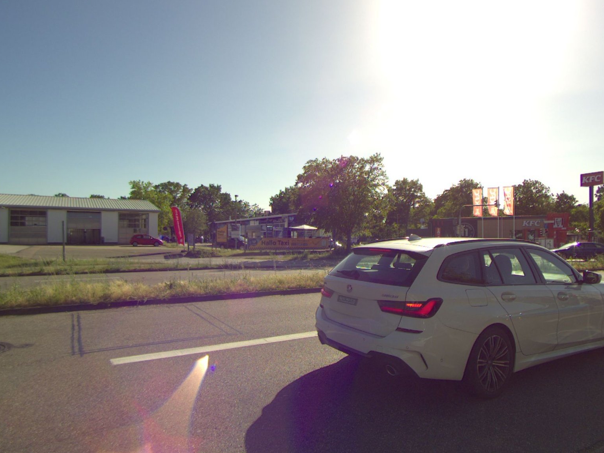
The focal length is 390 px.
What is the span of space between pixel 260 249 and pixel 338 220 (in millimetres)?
7594

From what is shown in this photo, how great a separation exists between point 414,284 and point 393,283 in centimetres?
21

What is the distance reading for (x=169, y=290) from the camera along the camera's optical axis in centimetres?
848

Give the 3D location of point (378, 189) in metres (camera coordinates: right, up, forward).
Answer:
(6.40, 2.97, 32.61)

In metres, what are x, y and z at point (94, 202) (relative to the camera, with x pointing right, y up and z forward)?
(-28.19, 3.11, 52.33)

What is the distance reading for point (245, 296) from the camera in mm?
8850

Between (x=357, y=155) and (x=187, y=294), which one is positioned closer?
(x=187, y=294)

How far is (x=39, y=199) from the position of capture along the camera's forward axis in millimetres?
49907

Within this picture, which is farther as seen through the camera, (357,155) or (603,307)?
(357,155)

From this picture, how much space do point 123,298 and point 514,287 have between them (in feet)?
22.8

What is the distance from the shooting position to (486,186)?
5737 centimetres

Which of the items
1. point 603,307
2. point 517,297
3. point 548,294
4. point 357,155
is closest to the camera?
point 517,297

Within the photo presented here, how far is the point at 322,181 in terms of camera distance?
30669 millimetres

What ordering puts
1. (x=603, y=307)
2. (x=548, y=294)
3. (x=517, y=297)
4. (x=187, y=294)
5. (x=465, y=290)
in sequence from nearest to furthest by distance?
(x=465, y=290), (x=517, y=297), (x=548, y=294), (x=603, y=307), (x=187, y=294)

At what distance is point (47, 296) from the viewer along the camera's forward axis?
7.31 m

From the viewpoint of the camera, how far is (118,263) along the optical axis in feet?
62.9

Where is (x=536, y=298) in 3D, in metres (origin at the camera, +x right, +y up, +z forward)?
(2.44, -0.72, 4.08)

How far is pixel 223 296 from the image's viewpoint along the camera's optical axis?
8.80 m

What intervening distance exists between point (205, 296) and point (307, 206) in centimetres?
2246

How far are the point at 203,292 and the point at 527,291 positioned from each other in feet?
21.4

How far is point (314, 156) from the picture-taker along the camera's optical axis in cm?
3127

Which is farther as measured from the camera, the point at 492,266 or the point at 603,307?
the point at 603,307

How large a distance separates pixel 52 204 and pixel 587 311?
55.6 metres
